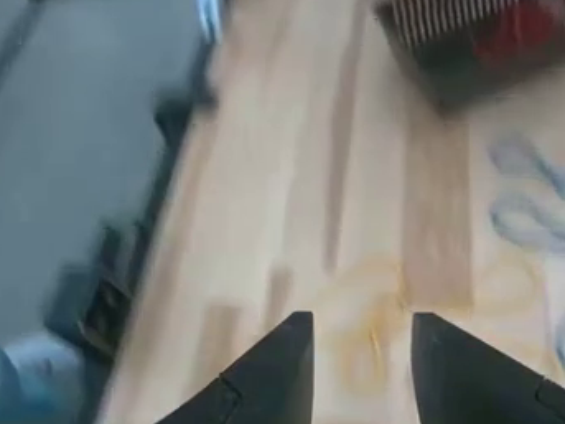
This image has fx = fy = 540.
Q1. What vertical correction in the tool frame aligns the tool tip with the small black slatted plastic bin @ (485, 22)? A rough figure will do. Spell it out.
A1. seven centimetres up

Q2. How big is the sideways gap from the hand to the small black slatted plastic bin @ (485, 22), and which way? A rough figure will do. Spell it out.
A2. thirteen centimetres to the right

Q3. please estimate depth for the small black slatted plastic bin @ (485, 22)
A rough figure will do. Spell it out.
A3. forty-six centimetres

